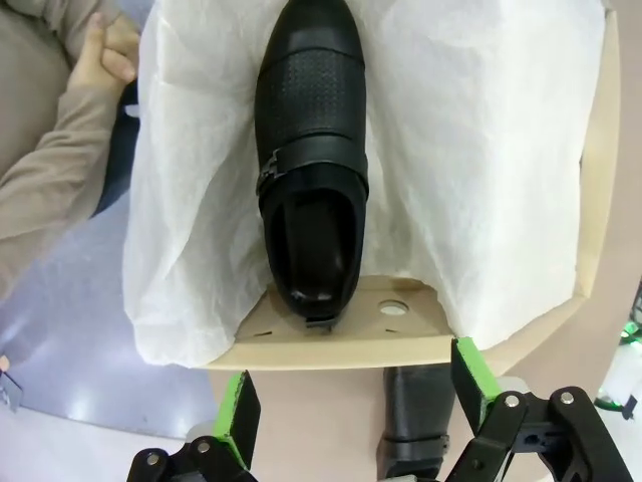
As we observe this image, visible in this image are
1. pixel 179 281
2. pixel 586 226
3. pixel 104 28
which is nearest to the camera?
pixel 179 281

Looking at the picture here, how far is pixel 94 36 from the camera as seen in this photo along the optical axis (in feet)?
0.841

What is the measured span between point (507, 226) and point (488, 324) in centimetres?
7.6

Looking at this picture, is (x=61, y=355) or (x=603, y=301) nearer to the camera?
(x=603, y=301)

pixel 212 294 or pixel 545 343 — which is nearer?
pixel 212 294

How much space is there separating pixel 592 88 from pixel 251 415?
1.370 ft

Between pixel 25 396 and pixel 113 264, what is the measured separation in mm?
1341

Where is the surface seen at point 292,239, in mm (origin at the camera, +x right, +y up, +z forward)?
(-22, 6, 255)

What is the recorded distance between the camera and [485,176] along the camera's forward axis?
0.217 m

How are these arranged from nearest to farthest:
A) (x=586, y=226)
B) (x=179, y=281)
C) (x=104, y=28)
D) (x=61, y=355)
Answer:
(x=179, y=281)
(x=104, y=28)
(x=586, y=226)
(x=61, y=355)

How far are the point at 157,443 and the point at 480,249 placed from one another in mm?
2013

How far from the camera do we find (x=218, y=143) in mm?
241

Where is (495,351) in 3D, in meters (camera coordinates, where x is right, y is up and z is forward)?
(0.139, -0.084, 0.265)

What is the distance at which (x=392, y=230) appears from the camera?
34.4 centimetres

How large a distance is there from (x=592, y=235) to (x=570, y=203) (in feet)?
0.189

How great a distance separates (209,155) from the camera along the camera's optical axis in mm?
235

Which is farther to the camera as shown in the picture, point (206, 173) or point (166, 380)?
point (166, 380)

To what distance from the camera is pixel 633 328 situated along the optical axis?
20.85 inches

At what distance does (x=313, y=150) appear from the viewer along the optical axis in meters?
0.234

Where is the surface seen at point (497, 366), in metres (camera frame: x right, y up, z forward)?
(0.137, -0.093, 0.255)

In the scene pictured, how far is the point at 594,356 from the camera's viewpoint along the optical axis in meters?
0.432

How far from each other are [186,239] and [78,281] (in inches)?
57.20

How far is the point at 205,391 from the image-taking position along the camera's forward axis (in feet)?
4.974
